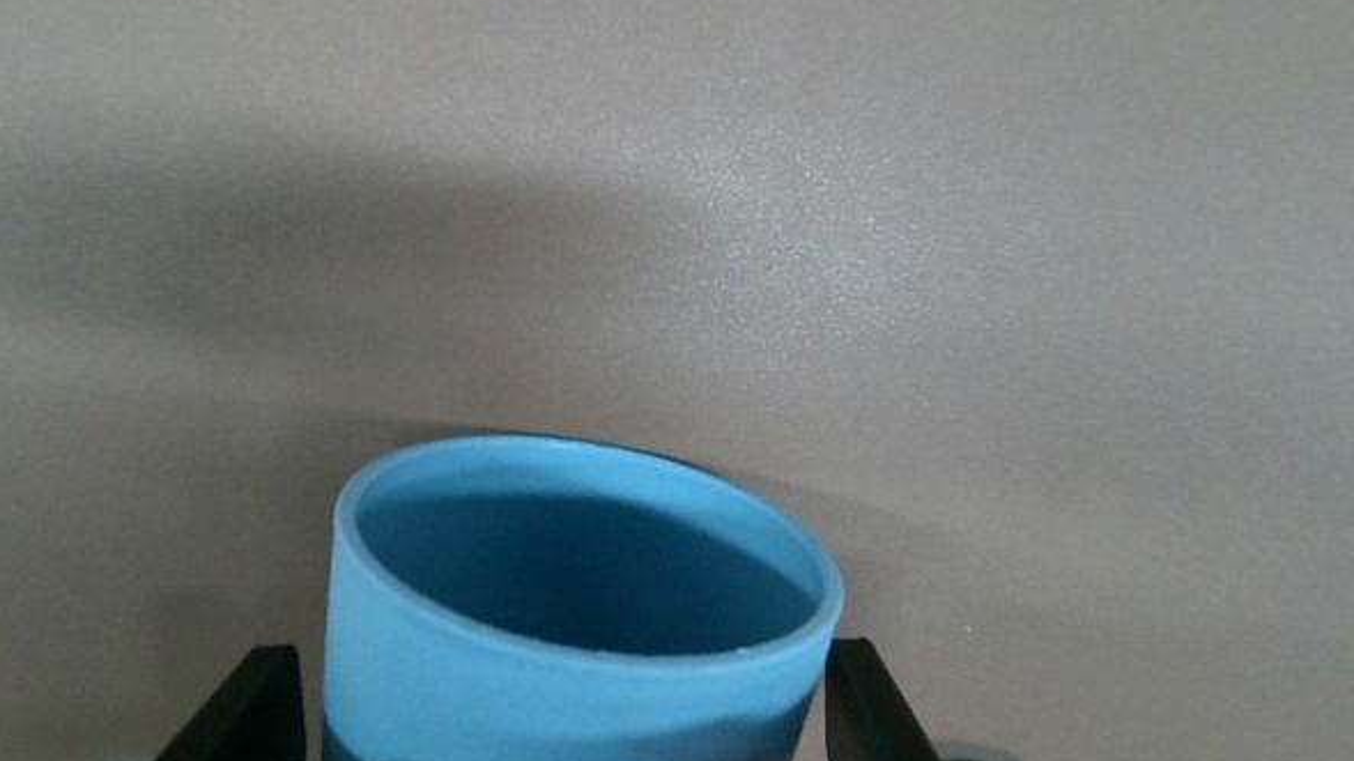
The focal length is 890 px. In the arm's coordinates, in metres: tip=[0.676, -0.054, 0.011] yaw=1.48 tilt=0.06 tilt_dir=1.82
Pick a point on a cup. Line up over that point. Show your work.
Cup: at (575, 679)
Where the gripper would land: (565, 658)
Error right in the image: about 0.001 m
Error up in the image: about 0.021 m (as if seen from straight overhead; perspective puts the point's pixel below the landing spot)
Image right, in the arm's axes = (cos(yaw), sin(yaw)) = (cos(1.48), sin(1.48)) = (0.091, 0.996)
Image up, in the arm's axes = (-sin(yaw), cos(yaw)) = (-0.996, 0.091)
Move = error right * image right + error up * image up = 0.001 * (0.091, 0.996) + 0.021 * (-0.996, 0.091) = (-0.021, 0.003) m
Target = tip + move = (0.676, -0.054) + (-0.021, 0.003) = (0.655, -0.051) m
Distance to move = sqrt((-0.021)^2 + 0.003^2) = 0.021 m
Lined up before the move (within 0.02 m)? 0.021 >= 0.02, so no
